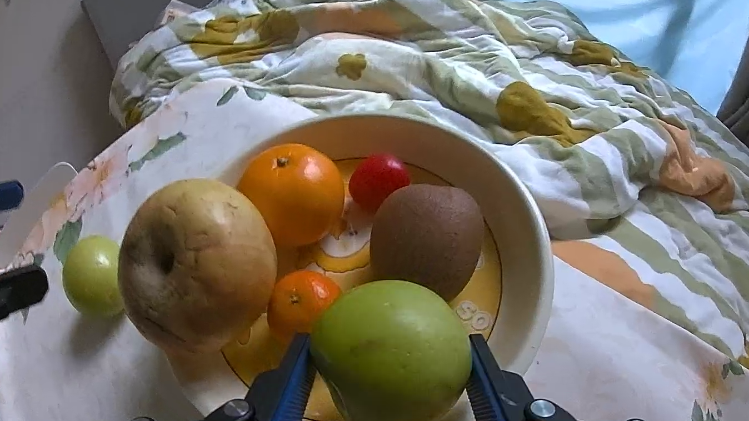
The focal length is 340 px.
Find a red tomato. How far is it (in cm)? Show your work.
Location: (379, 179)
Edge pixels: (353, 199), (400, 160)
Span in pixels = sqrt((400 - 353)^2 + (199 - 160)^2) = 61 px
Real span: about 3.5 cm
Depth = focal length * real span / span in pixels = 340 * 3.5 / 61 = 19.5 cm
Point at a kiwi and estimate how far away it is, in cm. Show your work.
Location: (427, 238)
Edge pixels: (372, 220), (480, 253)
Span in pixels = sqrt((480 - 372)^2 + (253 - 220)^2) = 113 px
Real span: about 5.2 cm
Depth = focal length * real span / span in pixels = 340 * 5.2 / 113 = 15.6 cm
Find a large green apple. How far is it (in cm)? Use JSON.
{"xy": [391, 354], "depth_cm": 8.9}
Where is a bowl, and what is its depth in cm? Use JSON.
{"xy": [529, 232], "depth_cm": 15.7}
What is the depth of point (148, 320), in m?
0.10
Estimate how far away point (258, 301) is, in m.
0.12
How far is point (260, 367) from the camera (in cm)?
15.4
